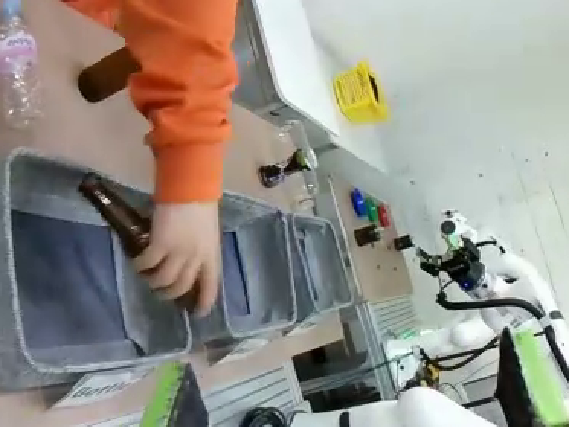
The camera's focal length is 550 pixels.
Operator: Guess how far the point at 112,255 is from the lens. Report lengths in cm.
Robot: 72.1
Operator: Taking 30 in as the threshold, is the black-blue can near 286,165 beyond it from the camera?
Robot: yes
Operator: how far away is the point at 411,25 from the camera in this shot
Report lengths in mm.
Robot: 2939
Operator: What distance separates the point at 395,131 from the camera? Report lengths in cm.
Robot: 403.3
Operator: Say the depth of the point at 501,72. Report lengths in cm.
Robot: 371.9
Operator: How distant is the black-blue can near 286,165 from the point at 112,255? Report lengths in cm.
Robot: 62.5
